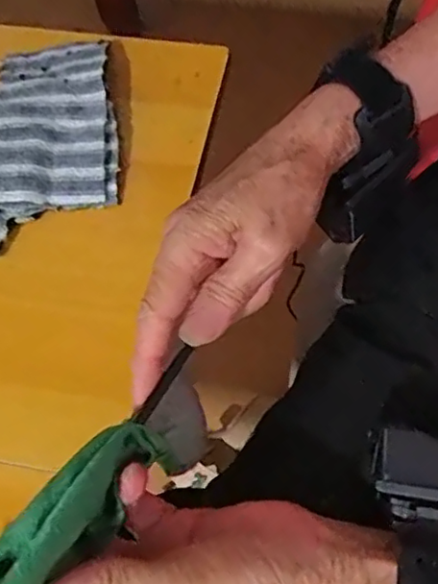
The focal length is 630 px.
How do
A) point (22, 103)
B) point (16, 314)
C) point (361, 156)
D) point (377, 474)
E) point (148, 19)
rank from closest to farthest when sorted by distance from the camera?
point (377, 474) < point (361, 156) < point (16, 314) < point (22, 103) < point (148, 19)

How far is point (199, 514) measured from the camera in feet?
0.89

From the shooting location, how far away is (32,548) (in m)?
0.21

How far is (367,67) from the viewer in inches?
11.92

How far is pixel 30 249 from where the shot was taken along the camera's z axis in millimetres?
377

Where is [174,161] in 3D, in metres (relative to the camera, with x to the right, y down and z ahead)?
(-0.027, -0.081, 0.398)

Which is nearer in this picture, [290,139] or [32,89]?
[290,139]

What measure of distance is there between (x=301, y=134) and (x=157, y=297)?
0.10 meters

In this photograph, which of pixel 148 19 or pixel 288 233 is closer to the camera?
pixel 288 233

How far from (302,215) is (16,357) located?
0.590 feet

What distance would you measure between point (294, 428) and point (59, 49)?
299mm

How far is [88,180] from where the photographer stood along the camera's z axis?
386 millimetres

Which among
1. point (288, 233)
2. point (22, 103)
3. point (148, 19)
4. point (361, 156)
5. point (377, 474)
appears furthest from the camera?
point (148, 19)

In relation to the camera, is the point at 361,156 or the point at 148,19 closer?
the point at 361,156

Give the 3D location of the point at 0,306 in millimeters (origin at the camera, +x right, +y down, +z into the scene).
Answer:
(-125, 9, 365)

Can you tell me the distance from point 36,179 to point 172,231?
0.14 metres

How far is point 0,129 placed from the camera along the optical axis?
0.40 m

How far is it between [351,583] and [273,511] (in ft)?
0.14

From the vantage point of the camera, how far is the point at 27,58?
43.3 cm

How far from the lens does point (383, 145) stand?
32.1 cm

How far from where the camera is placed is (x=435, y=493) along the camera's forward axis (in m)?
0.25

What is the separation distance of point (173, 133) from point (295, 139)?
13.5cm

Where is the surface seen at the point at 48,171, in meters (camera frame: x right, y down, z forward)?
(-0.102, -0.072, 0.386)
